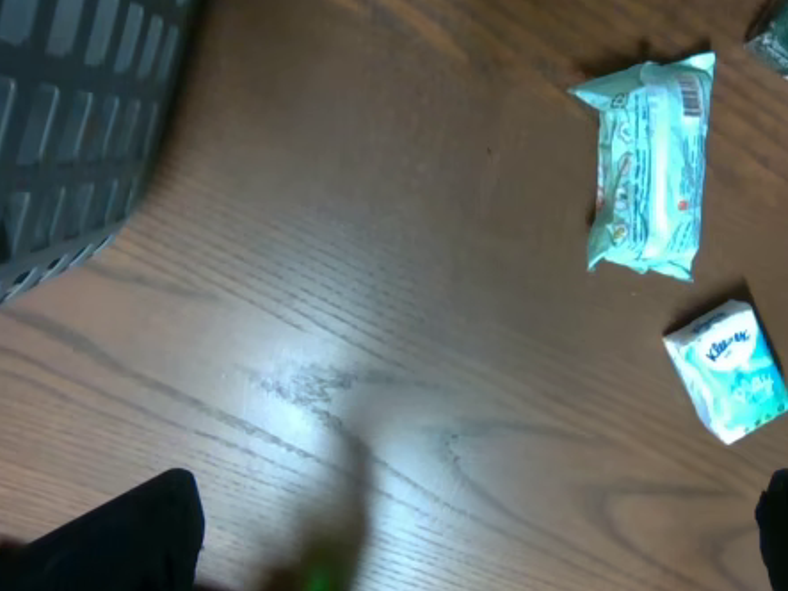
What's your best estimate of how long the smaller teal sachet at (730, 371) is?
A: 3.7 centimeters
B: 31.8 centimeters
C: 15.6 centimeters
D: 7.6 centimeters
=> D
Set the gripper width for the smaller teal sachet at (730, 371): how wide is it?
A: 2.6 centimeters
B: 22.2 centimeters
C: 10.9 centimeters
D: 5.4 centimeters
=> D
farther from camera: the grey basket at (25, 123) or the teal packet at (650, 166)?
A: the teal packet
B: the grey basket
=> A
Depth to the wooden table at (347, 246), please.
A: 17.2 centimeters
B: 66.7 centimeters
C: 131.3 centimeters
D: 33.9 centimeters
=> D
